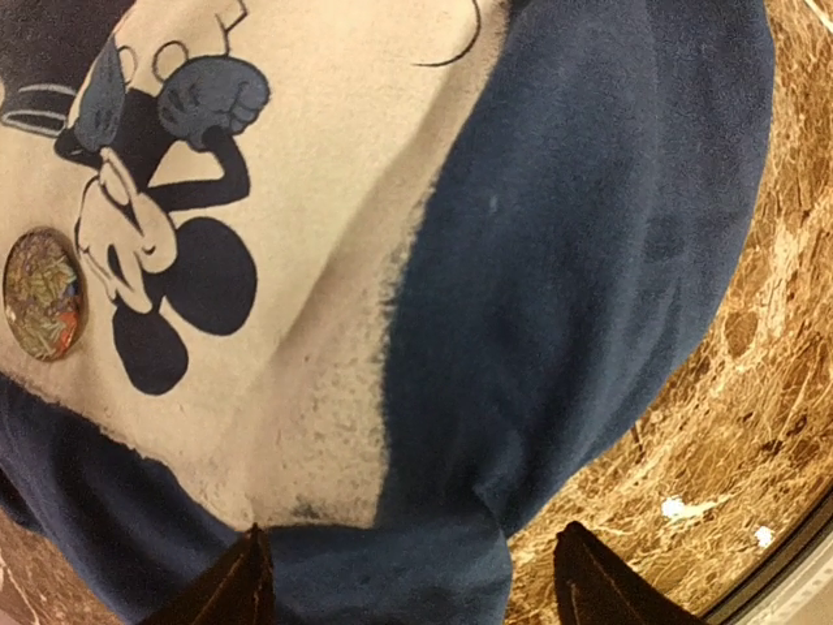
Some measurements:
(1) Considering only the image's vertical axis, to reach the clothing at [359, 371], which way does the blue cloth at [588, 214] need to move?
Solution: Down
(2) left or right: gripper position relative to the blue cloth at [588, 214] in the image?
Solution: Left
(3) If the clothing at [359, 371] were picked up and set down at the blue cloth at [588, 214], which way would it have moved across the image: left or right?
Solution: Right
